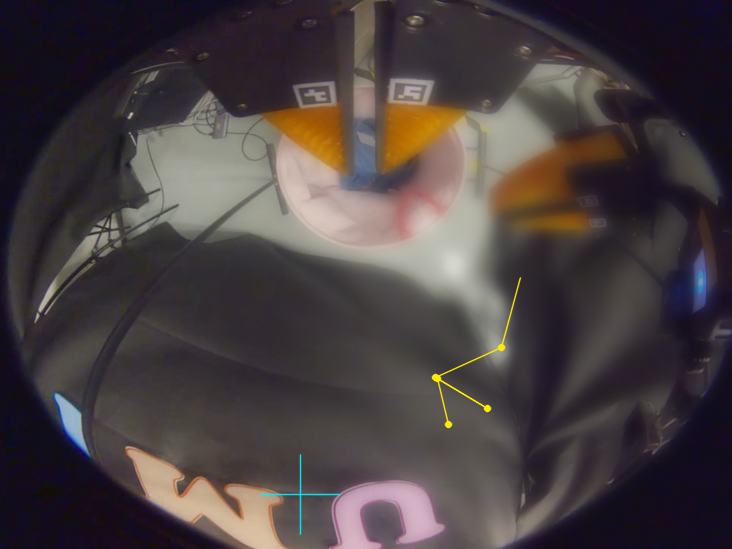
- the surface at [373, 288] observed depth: 90 cm
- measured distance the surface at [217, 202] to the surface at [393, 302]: 92 cm
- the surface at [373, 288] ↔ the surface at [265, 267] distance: 40 cm
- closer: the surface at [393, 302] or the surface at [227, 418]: The surface at [227, 418]
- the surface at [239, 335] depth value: 50 cm
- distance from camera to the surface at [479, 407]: 57 cm
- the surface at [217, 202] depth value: 92 cm
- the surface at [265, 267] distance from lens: 79 cm
